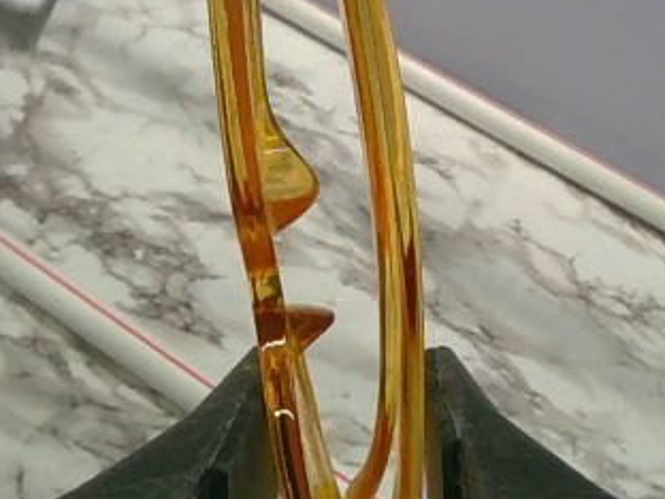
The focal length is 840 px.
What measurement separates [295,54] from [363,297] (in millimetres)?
282

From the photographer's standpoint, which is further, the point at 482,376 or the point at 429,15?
the point at 429,15

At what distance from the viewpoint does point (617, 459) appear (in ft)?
1.692

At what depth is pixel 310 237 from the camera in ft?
1.972

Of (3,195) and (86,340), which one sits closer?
(86,340)

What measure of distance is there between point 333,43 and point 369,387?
37.0 cm

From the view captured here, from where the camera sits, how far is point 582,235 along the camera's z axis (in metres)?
0.656

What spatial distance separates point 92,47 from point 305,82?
0.581 ft

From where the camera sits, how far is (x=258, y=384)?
123 mm

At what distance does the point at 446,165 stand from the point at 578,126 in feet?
0.407

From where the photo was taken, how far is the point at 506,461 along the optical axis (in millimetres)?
89

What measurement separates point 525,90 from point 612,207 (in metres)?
0.126

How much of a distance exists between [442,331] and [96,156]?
278mm

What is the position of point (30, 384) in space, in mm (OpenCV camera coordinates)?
(-169, 76, 481)

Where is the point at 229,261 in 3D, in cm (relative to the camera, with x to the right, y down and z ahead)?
(-6.9, 0.8, 57.1)

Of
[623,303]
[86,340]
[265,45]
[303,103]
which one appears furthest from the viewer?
[265,45]

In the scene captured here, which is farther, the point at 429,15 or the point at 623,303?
the point at 429,15

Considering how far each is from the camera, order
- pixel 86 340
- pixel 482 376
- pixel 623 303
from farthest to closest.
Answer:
1. pixel 623 303
2. pixel 482 376
3. pixel 86 340

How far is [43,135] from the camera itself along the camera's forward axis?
622 mm

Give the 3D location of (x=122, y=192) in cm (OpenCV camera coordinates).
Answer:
(-14.6, -4.0, 59.7)

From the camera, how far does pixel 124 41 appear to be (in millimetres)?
719

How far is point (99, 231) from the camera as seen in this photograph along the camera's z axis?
568 mm

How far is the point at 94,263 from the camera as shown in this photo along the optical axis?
0.549 m
